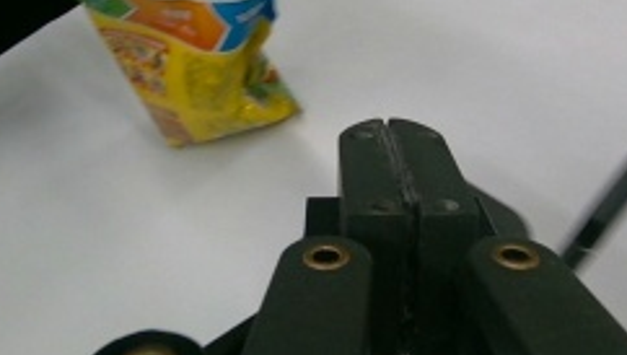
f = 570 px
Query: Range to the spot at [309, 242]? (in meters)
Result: Along the camera's viewing axis, the spot at [309, 242] is 0.077 m out.
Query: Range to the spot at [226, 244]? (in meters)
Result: Along the camera's viewing axis, the spot at [226, 244] is 0.340 m out.
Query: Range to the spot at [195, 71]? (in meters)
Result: Along the camera's viewing axis, the spot at [195, 71] is 0.312 m out.
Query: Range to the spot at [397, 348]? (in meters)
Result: Along the camera's viewing axis, the spot at [397, 348] is 0.085 m out.
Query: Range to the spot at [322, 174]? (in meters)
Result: Along the camera's viewing axis, the spot at [322, 174] is 0.346 m out.
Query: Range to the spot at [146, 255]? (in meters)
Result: Along the camera's viewing axis, the spot at [146, 255] is 0.354 m out.
